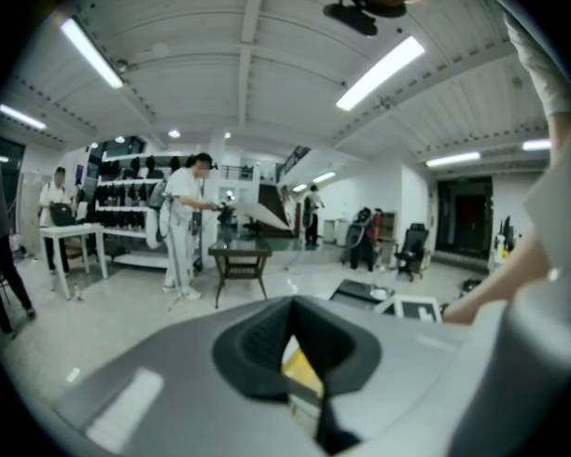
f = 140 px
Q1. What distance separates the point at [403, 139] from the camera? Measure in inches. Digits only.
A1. 82.5

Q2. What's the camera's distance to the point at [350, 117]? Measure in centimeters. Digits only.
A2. 195.9

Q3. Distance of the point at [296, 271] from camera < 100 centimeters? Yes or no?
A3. no

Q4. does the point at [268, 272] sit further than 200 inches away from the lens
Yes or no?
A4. no

